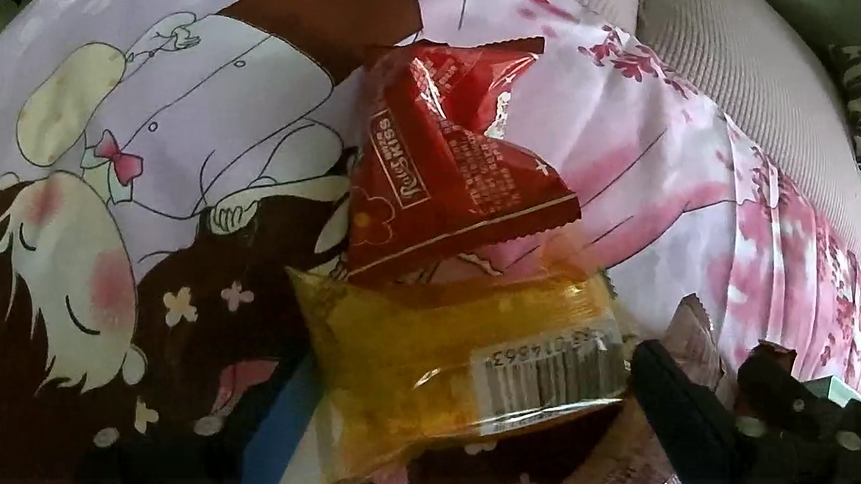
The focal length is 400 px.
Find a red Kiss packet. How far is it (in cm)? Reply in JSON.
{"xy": [450, 156], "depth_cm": 10.3}
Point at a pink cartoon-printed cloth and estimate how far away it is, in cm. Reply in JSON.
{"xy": [150, 149], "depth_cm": 10.5}
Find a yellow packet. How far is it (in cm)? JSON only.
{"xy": [457, 359], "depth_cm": 8.5}
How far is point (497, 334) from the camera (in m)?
0.087
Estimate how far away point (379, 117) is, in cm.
10.3
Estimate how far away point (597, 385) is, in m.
0.091
